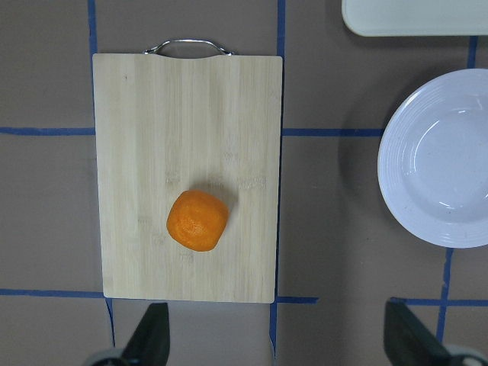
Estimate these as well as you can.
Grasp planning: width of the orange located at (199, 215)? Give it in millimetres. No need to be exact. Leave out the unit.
67
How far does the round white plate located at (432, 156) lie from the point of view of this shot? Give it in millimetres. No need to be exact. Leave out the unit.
461
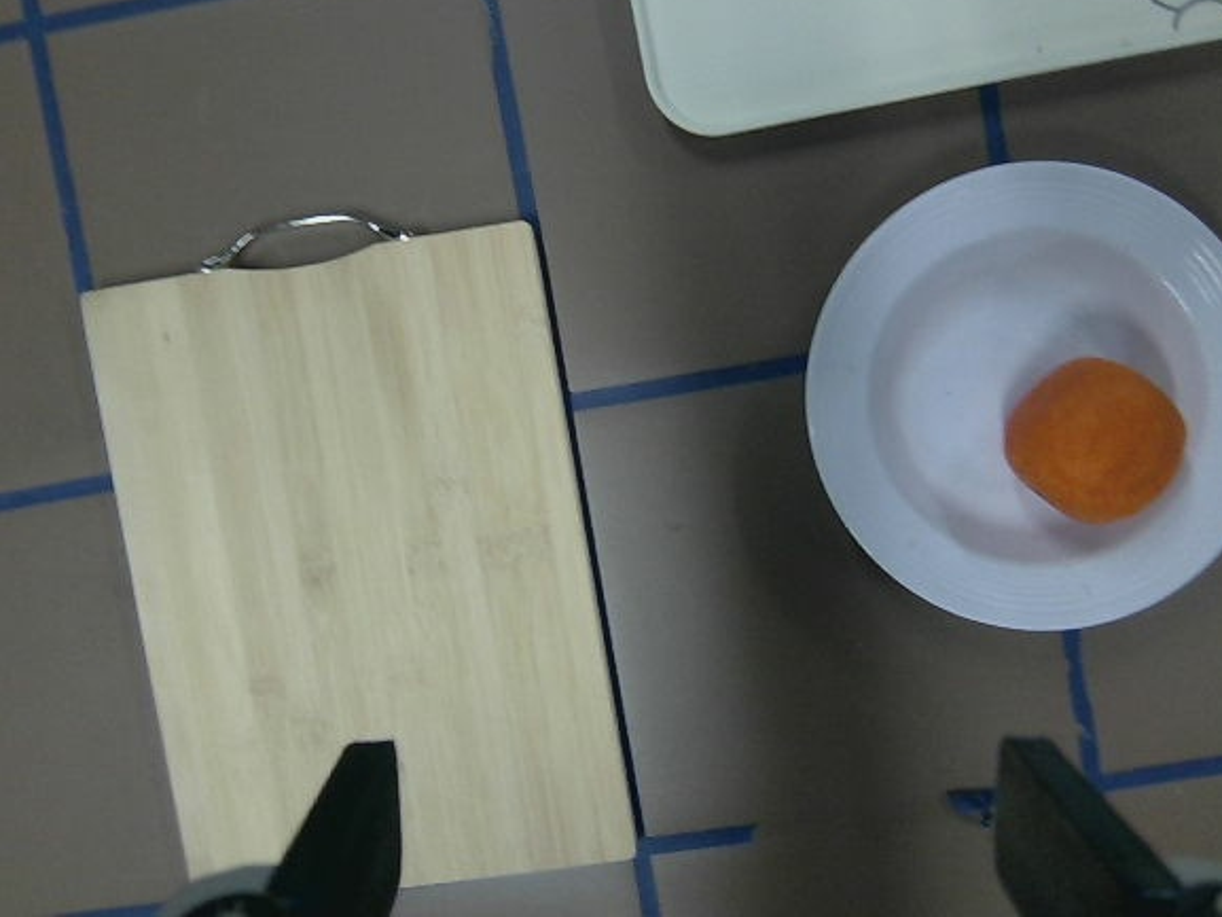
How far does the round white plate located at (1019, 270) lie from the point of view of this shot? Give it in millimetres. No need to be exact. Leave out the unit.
485
